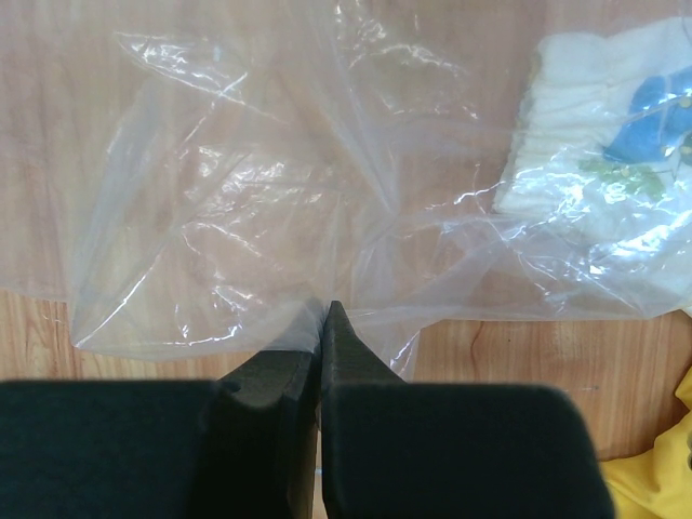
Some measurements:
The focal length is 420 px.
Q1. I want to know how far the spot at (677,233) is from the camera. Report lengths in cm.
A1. 17.5 cm

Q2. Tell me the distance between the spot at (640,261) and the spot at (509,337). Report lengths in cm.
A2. 6.4 cm

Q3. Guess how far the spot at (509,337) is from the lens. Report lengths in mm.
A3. 197 mm

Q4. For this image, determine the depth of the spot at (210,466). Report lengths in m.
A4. 0.033 m

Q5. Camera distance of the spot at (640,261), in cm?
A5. 17.9 cm

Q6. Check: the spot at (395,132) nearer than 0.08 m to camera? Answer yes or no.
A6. no

